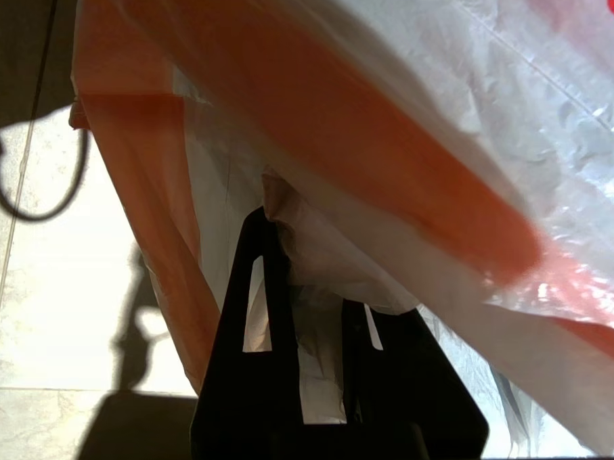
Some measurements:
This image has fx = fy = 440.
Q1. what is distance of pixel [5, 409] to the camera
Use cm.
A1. 38.6 cm.

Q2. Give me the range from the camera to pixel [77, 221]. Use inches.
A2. Close to 13.9 in.

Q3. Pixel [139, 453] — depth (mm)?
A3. 484 mm from the camera.

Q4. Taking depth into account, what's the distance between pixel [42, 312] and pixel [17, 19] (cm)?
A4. Roughly 23.5 cm in a straight line.

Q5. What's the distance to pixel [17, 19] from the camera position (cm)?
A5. The depth is 28.6 cm.

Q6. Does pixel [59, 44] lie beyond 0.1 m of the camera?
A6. Yep

